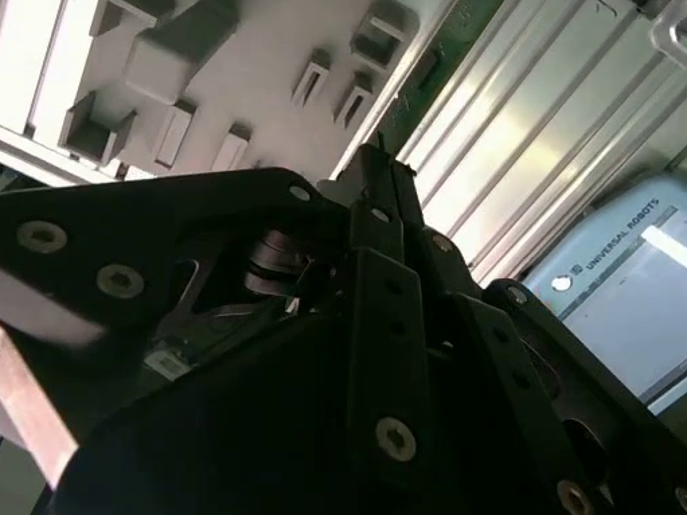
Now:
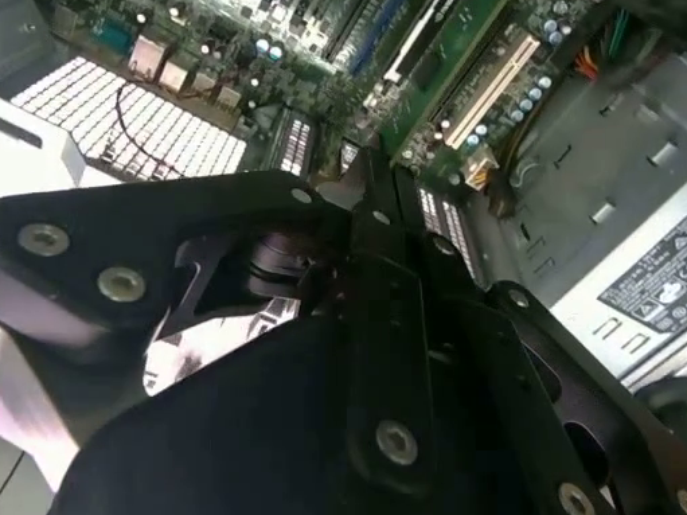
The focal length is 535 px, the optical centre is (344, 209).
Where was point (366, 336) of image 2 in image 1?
on the gripper
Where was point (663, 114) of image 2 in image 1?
out of view
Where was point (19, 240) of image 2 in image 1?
on the gripper
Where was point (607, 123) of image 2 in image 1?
out of view
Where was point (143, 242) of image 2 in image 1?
on the gripper
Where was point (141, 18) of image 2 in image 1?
out of view
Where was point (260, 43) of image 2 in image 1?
out of view
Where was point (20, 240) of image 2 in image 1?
on the gripper
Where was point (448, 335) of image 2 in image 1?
on the gripper
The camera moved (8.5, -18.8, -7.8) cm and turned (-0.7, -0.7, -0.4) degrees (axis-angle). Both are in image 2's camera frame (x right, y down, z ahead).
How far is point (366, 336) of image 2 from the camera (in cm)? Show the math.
In image 1: it moves with the camera, so can't triangulate
Depth ~ 8.1 cm
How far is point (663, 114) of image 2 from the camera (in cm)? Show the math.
In image 1: out of view, so can't triangulate
Depth ~ 25.6 cm
